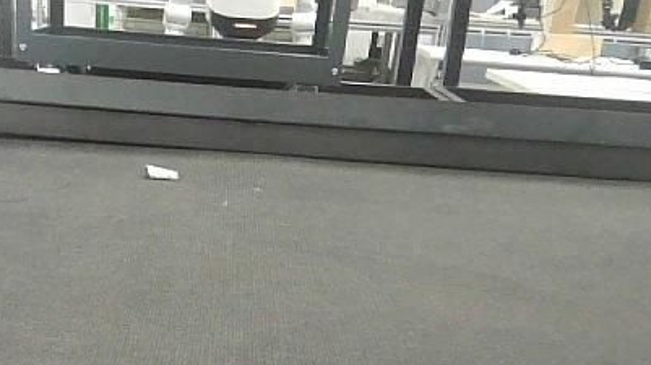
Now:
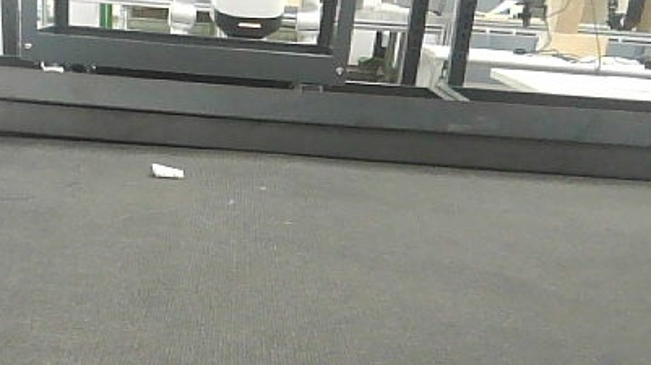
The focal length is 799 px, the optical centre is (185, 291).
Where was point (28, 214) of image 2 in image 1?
[22, 216]
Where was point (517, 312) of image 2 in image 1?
[511, 313]
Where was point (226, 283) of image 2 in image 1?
[220, 284]
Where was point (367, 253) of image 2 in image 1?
[362, 255]
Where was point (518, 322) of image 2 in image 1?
[513, 323]
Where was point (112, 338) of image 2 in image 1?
[106, 340]
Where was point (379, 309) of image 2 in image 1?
[373, 310]
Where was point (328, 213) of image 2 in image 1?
[323, 214]
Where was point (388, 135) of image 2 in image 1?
[383, 136]
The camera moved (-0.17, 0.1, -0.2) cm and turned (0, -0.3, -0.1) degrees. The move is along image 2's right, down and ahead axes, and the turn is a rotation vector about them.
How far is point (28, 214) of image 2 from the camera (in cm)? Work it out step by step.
Match in image 1: (22, 216)
Lens distortion: small
Corrected for the turn = (22, 216) rotated by (0, 0.3, 0.1) degrees = (26, 216)
Parallax in x = 26 - 28 = -2 px, too small to triangulate
Depth ≈ 70.0 cm
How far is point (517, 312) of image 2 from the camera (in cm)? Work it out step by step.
Match in image 1: (511, 313)
Lens distortion: small
Corrected for the turn = (511, 313) rotated by (0, 0.3, 0.1) degrees = (516, 314)
Parallax in y = 314 - 312 = 2 px, too small to triangulate
Depth ≈ 55.8 cm
